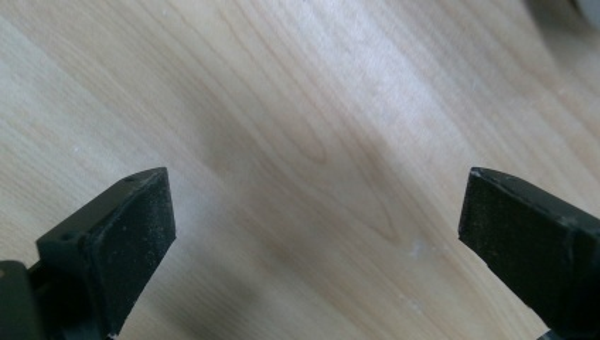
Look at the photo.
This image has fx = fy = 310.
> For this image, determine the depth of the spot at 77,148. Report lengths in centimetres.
11.2
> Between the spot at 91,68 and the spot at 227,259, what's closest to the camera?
spot at 91,68
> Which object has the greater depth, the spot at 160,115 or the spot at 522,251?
spot at 160,115
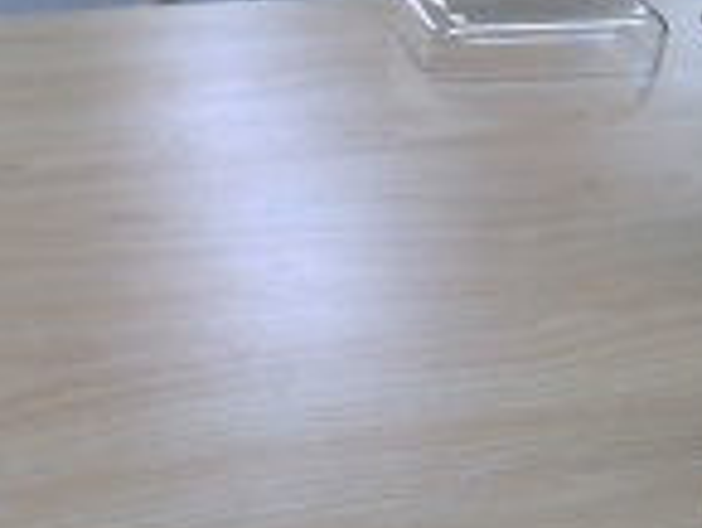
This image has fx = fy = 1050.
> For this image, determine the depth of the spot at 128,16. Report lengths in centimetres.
63.8
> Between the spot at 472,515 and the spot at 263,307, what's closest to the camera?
spot at 472,515
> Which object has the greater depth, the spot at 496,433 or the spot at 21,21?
spot at 21,21
